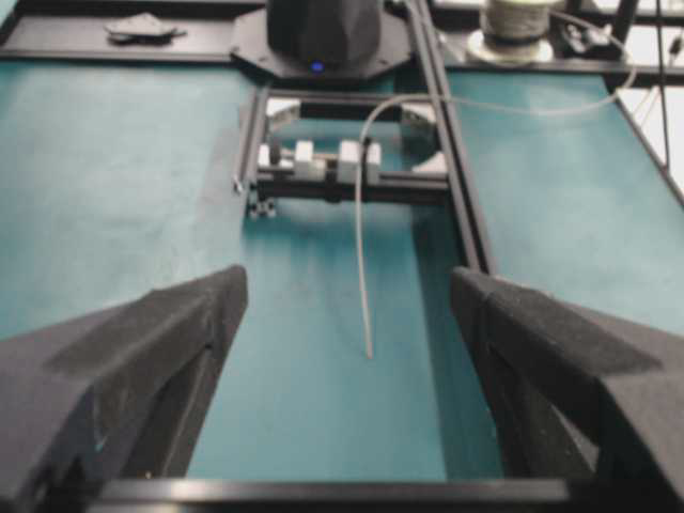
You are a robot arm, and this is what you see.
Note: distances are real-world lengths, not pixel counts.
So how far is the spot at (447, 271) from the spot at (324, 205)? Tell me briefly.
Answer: Roughly 11.9 cm in a straight line.
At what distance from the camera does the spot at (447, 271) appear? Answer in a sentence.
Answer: It's 50.5 cm away.
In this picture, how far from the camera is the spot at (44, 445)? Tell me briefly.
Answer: Somewhere near 7.8 cm.
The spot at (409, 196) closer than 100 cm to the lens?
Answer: yes
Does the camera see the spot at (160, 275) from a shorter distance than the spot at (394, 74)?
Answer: yes
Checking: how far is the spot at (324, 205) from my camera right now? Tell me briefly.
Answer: Looks like 56.0 cm.
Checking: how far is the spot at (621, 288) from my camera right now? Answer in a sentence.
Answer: It's 49.8 cm away.
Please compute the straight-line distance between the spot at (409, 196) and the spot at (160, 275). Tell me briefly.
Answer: 19.9 cm
